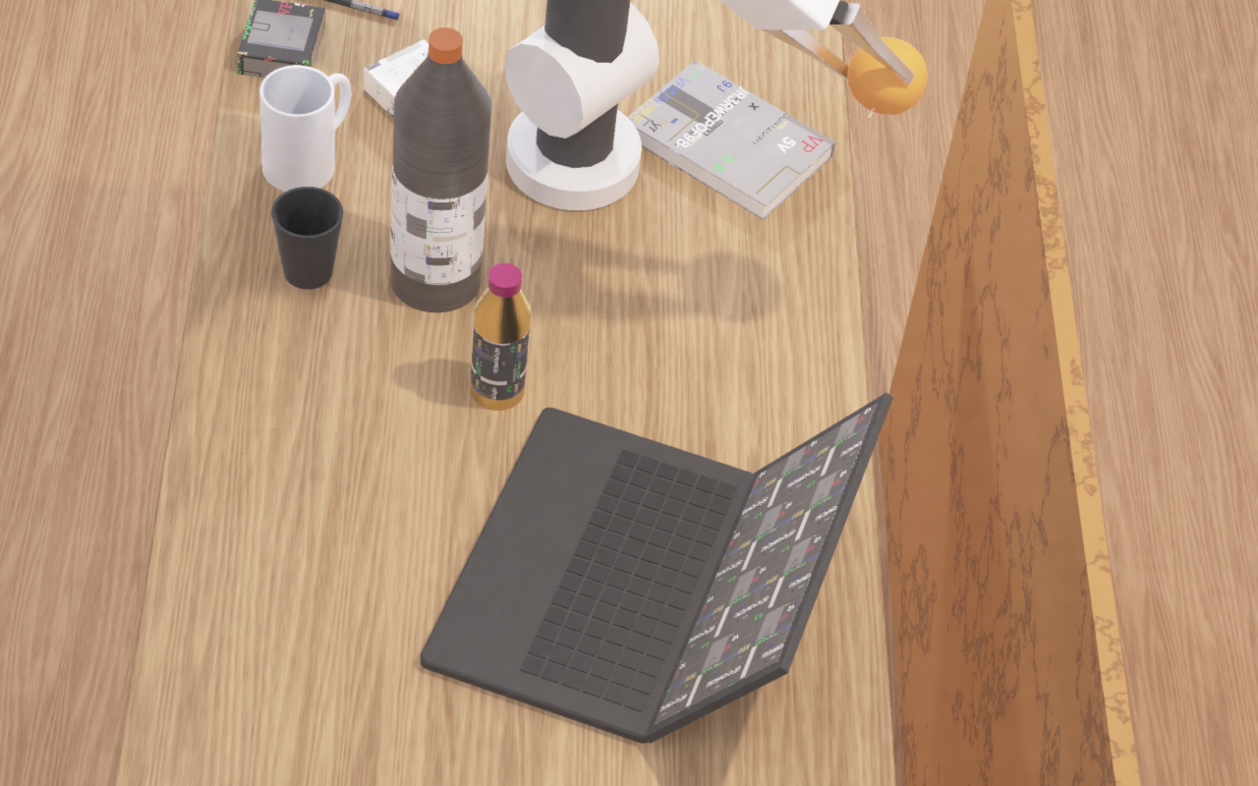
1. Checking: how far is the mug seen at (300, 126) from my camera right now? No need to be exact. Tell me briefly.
Estimated at 255 centimetres.
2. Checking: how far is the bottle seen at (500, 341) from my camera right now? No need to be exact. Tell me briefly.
Estimated at 239 centimetres.
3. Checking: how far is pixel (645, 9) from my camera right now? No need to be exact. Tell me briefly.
Estimated at 284 centimetres.
